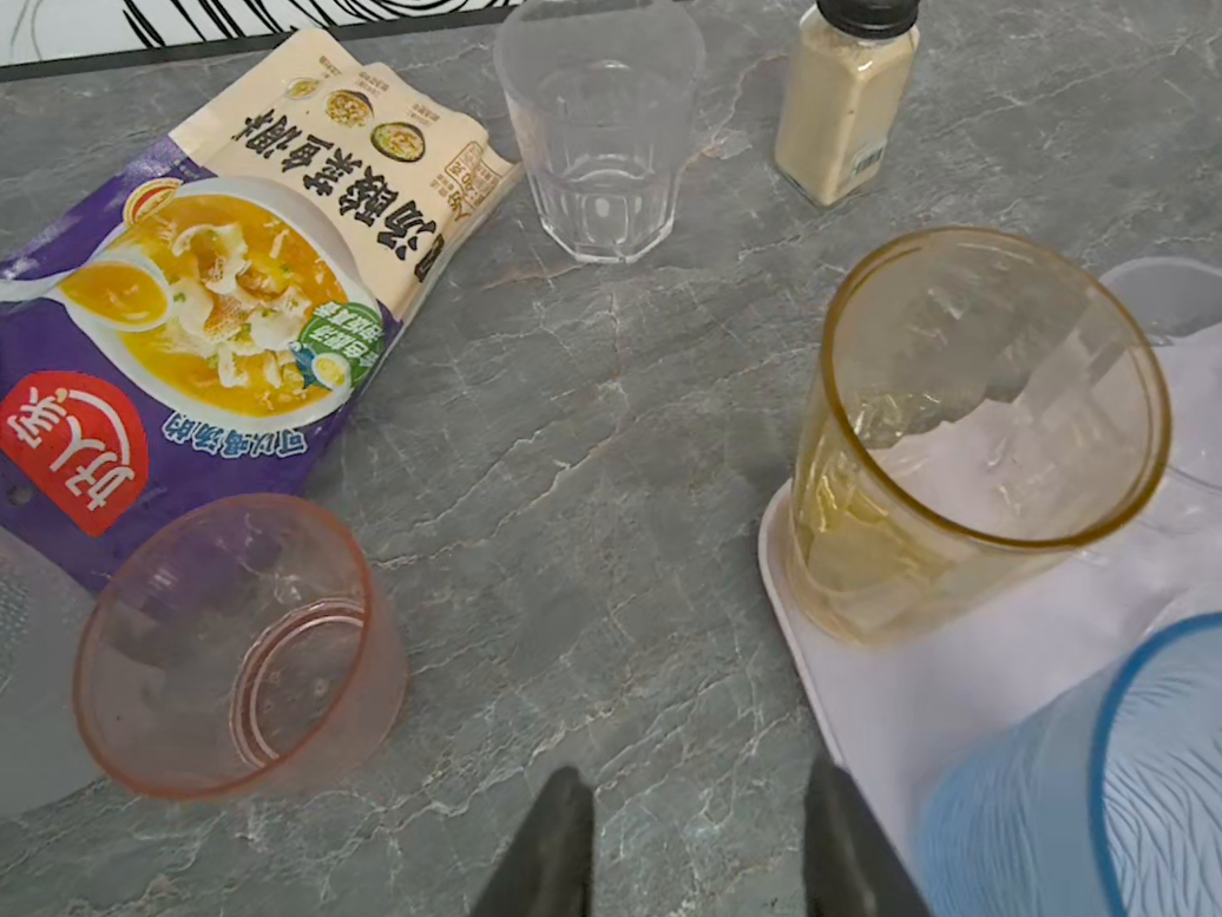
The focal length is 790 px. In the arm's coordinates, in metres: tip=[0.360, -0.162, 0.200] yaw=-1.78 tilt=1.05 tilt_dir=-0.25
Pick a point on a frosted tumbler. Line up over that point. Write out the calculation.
Frosted tumbler: at (241, 676)
Spot straight below the gripper: (654, 868)
Gap right in the picture ~ -0.143 m
Gap up in the picture ~ 0.053 m
Picture right, in the arm's axes = (cos(yaw), sin(yaw)) = (cos(-1.78), sin(-1.78)) = (-0.208, -0.978)
Picture up, in the arm's axes = (-sin(yaw), cos(yaw)) = (0.978, -0.208)
Move = gap right * picture right + gap up * picture up = -0.143 * (-0.208, -0.978) + 0.053 * (0.978, -0.208) = (0.082, 0.129) m
Target = tip + move = (0.360, -0.162) + (0.082, 0.129) = (0.442, -0.033) m
Distance to move = sqrt(0.082**2 + 0.129**2) = 0.153 m
Lined up to begin with (within 0.02 m)? 0.153 >= 0.02, so no
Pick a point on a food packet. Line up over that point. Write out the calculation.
Food packet: at (153, 361)
Spot straight below the gripper: (654, 868)
Gap right in the picture ~ -0.206 m
Gap up in the picture ~ 0.164 m
Picture right, in the arm's axes = (cos(yaw), sin(yaw)) = (cos(-1.78), sin(-1.78)) = (-0.208, -0.978)
Picture up, in the arm's axes = (-sin(yaw), cos(yaw)) = (0.978, -0.208)
Move = gap right * picture right + gap up * picture up = -0.206 * (-0.208, -0.978) + 0.164 * (0.978, -0.208) = (0.203, 0.167) m
Target = tip + move = (0.360, -0.162) + (0.203, 0.167) = (0.563, 0.005) m
Distance to move = sqrt(0.203**2 + 0.167**2) = 0.263 m
Lined up to begin with (within 0.02 m)? 0.263 >= 0.02, so no
